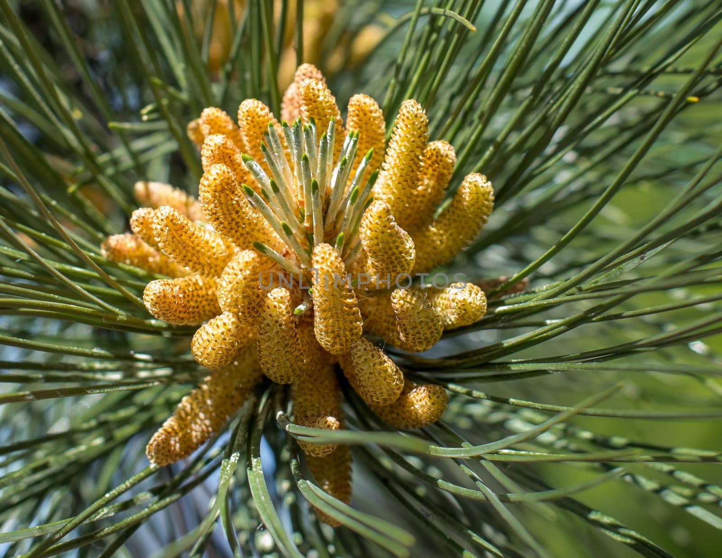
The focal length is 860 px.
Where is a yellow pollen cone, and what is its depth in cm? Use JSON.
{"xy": [316, 390], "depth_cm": 15.1}
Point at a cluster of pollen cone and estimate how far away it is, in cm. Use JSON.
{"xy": [305, 263], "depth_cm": 14.6}
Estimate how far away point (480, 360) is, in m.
0.151
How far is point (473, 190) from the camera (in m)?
0.147
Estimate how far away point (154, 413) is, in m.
0.177
